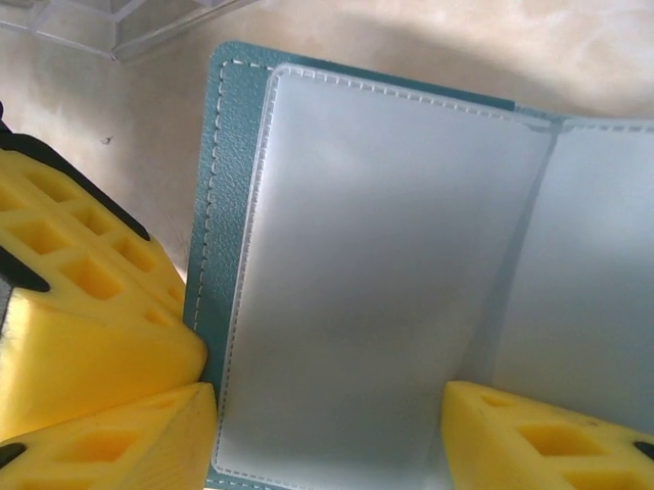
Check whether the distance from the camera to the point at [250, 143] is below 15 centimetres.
Yes
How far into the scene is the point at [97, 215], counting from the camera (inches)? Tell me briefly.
From the viewpoint of this photo, the point at [97, 215] is 3.9 inches away.
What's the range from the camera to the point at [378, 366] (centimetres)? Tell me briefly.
The point at [378, 366] lies at roughly 9.1 centimetres from the camera.
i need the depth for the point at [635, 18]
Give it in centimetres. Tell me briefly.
Along the camera's viewing axis, the point at [635, 18] is 7.7 centimetres out.
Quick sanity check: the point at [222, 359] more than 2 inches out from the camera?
Yes
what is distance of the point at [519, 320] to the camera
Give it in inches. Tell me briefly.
Relative to the camera, the point at [519, 320] sits at a depth of 3.4 inches.
